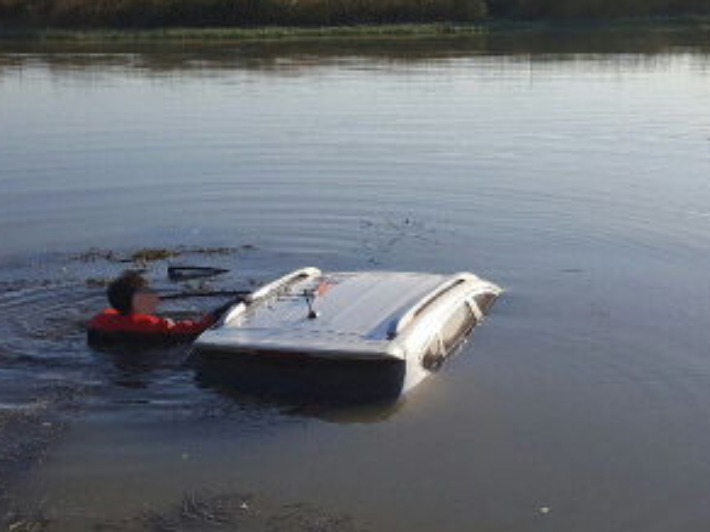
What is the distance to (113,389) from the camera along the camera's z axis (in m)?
8.36

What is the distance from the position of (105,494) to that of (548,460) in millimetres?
2832

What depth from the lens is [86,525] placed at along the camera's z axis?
20.7 ft

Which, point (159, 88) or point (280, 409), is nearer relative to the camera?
point (280, 409)

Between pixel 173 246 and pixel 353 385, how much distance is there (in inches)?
204

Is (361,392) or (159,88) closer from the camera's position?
(361,392)

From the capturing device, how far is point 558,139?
62.5ft

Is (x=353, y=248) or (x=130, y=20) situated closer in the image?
(x=353, y=248)

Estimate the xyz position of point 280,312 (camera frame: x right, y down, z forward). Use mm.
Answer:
(-585, 362, 8559)

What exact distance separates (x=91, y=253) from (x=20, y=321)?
2.28m

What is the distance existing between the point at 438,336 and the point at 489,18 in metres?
42.0

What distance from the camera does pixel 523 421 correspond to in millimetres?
7764

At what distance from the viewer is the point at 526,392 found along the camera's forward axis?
8.30m

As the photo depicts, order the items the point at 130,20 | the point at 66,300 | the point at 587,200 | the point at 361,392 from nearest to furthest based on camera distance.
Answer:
the point at 361,392
the point at 66,300
the point at 587,200
the point at 130,20

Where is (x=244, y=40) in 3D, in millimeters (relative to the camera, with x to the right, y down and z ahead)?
(-4387, -8953, 42995)

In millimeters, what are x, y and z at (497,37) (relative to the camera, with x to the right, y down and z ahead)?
(5616, -9050, 43331)

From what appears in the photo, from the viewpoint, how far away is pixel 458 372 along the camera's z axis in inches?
343

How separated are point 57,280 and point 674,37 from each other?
35257 mm

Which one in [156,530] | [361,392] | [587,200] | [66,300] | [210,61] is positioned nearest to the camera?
[156,530]

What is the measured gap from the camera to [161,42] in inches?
1642

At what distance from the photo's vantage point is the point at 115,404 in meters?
8.08

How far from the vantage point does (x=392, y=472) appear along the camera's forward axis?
699 cm

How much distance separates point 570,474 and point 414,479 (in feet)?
3.23
